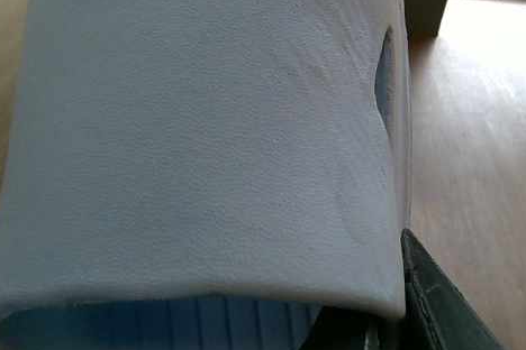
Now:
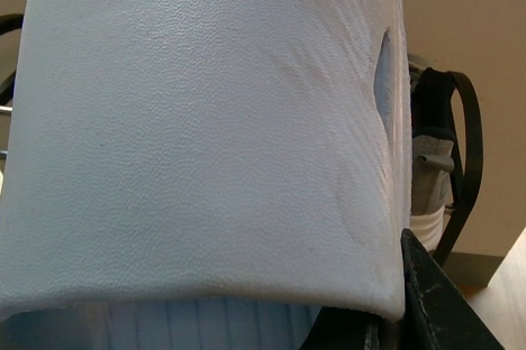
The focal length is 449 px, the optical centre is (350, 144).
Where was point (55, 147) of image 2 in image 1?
moved
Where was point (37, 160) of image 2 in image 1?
moved
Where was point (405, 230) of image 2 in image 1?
on the gripper
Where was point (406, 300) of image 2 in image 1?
on the gripper
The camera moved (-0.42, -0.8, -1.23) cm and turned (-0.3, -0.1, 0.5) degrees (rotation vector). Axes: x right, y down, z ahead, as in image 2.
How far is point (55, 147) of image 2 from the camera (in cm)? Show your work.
Same point in image 1: it moved, so can't triangulate
Depth by eye ≈ 7.2 cm
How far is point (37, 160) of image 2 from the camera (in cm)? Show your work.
Same point in image 1: it moved, so can't triangulate
Depth by eye ≈ 7.3 cm
